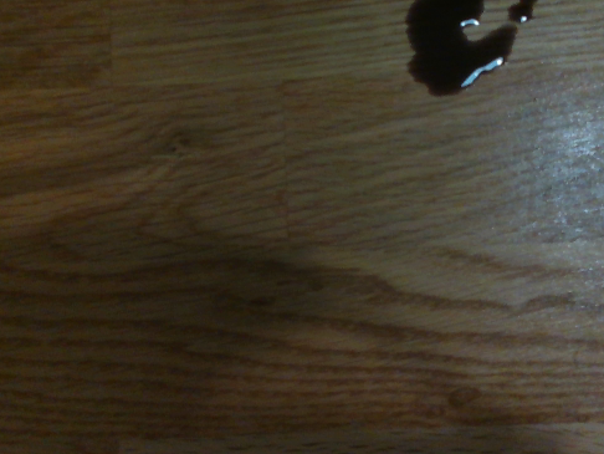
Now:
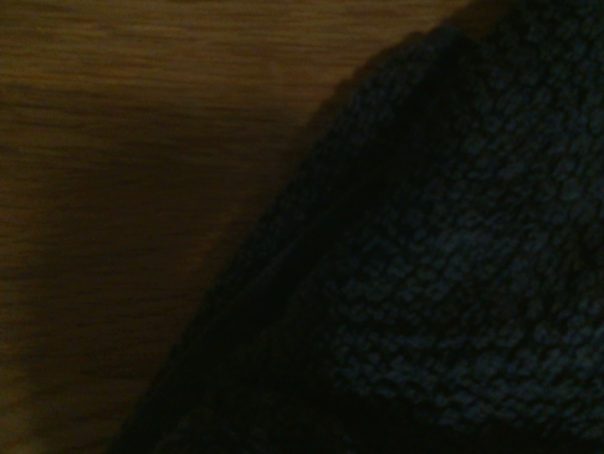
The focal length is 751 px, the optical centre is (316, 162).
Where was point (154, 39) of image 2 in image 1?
out of view
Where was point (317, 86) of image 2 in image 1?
out of view
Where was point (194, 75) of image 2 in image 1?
out of view
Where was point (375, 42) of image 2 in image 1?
out of view
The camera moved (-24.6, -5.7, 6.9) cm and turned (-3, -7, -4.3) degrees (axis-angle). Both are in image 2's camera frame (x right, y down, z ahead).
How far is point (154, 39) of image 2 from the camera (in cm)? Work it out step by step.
Same point in image 1: out of view, so can't triangulate
Depth by eye ~ 17.8 cm
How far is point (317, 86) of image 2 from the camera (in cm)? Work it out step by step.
Same point in image 1: out of view, so can't triangulate
Depth by eye ~ 17.3 cm
